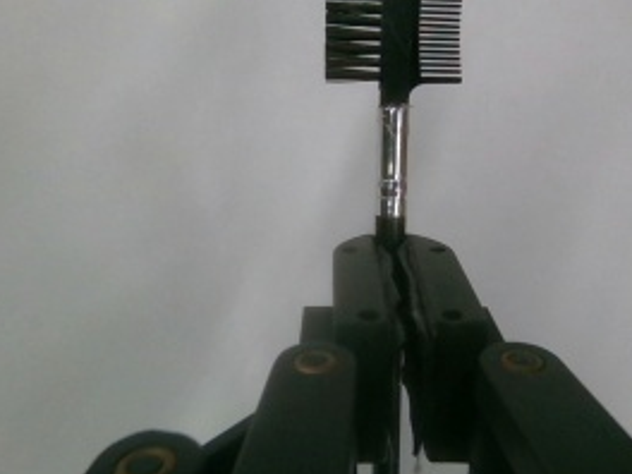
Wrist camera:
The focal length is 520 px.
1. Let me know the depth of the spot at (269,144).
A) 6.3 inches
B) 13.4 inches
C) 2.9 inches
A
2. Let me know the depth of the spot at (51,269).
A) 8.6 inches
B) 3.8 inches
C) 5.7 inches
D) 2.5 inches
C
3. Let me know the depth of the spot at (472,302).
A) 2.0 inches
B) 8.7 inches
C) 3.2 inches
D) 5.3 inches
C
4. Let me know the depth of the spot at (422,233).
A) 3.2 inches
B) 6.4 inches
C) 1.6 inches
B
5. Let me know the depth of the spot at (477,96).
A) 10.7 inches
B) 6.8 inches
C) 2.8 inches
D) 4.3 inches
B
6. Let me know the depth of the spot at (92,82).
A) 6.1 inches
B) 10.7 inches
A
